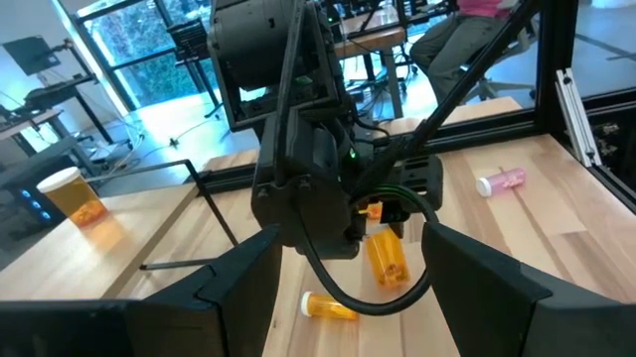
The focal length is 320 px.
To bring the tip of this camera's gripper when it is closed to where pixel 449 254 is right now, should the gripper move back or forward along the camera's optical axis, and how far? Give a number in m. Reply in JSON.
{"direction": "back", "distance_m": 0.023}

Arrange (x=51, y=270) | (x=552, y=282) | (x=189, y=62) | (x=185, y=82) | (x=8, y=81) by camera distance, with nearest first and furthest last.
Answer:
(x=552, y=282) < (x=51, y=270) < (x=8, y=81) < (x=189, y=62) < (x=185, y=82)

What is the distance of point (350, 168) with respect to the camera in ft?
0.920

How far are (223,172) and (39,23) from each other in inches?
181.72

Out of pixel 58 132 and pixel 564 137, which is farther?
pixel 58 132

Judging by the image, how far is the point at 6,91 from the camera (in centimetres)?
323.0

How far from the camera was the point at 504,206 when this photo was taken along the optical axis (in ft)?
1.447

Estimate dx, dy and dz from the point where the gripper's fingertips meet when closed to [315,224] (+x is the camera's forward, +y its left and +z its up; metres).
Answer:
(0.104, 0.014, -0.009)

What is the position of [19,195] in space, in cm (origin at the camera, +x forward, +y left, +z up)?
(266.2, 252.6, -11.8)

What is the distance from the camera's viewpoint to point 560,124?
0.528m

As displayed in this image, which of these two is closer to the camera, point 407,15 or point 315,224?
point 315,224

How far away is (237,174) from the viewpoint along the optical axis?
2.378 feet

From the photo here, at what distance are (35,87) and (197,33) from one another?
5.986 ft

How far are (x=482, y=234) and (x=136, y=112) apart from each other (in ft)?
17.699

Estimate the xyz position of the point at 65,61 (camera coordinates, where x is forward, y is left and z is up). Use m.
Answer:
(3.582, 2.887, 1.352)

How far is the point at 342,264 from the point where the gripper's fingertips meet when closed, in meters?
0.338

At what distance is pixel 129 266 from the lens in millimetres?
310

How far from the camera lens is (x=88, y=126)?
396.3 cm

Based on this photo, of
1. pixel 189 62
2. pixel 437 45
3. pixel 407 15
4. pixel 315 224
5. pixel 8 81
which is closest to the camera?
pixel 315 224

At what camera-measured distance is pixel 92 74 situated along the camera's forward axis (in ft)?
12.276

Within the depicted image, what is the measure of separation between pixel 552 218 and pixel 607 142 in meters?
0.277

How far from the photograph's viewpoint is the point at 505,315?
0.065 metres

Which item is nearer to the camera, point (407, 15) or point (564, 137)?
point (564, 137)

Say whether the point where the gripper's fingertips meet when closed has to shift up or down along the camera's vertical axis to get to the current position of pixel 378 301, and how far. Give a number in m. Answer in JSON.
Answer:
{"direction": "down", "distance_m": 0.122}

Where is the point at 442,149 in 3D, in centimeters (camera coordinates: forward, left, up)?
(59.3, -22.4, 6.0)

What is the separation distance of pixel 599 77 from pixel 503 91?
2.877 ft

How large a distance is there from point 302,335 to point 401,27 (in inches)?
70.01
